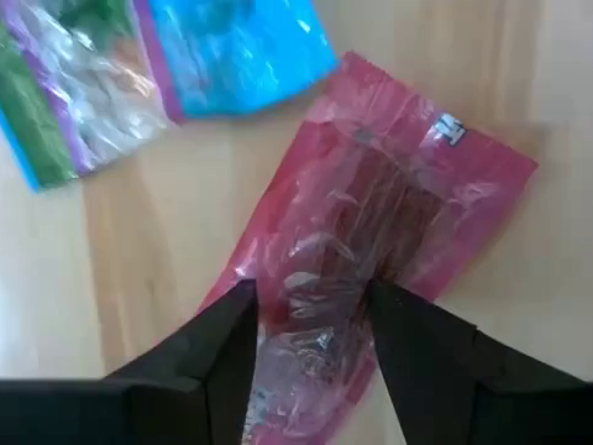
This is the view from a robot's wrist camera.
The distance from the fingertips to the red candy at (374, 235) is 2cm.
